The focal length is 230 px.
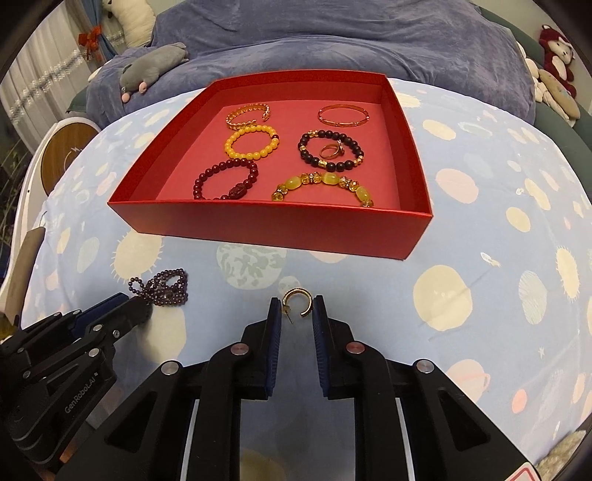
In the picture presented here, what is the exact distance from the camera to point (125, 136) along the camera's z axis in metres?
0.333

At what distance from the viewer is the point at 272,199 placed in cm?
17.5

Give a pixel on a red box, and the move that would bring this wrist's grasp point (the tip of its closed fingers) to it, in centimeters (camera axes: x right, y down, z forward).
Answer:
[259,226], offset (-2.4, -5.1, 1.0)

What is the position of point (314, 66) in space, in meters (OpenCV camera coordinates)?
(0.060, -0.640, 0.616)

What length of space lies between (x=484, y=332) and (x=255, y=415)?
15.7 cm

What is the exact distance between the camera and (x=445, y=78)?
1.728 feet

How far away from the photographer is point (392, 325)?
0.125 m

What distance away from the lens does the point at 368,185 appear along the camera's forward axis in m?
0.180

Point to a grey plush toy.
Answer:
(152,67)

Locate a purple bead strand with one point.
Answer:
[163,285]

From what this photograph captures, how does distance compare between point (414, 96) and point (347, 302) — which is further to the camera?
point (414, 96)

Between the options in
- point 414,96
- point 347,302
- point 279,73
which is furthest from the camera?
point 414,96

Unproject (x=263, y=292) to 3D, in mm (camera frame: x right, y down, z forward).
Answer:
(-21, 28, 146)

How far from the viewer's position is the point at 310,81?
0.244m

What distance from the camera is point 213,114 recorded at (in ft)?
0.901

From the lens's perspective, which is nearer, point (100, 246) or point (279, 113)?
point (100, 246)

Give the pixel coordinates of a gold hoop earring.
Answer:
(298, 302)

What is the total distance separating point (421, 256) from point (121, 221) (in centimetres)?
28.9

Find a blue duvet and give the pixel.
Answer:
[333,44]

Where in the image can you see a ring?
(328, 151)

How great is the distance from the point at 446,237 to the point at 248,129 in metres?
0.233

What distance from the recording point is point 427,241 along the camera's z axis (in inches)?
5.88

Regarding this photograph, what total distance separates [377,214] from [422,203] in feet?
0.107
